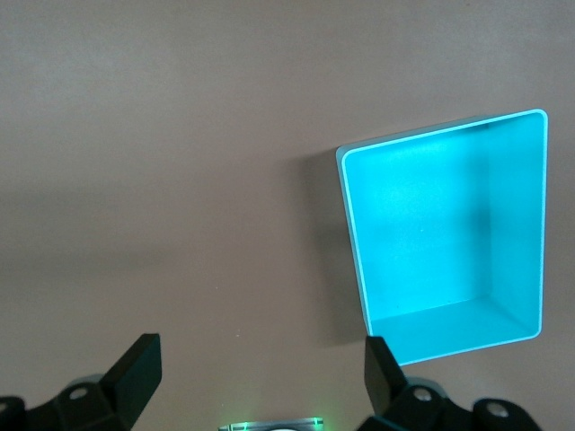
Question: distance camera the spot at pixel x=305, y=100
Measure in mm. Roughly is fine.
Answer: roughly 472 mm

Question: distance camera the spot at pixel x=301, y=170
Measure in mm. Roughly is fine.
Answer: roughly 503 mm

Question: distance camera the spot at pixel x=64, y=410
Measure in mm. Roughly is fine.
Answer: roughly 99 mm

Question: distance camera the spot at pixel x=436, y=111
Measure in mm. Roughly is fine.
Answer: roughly 487 mm

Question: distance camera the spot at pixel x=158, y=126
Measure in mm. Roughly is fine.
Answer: roughly 473 mm

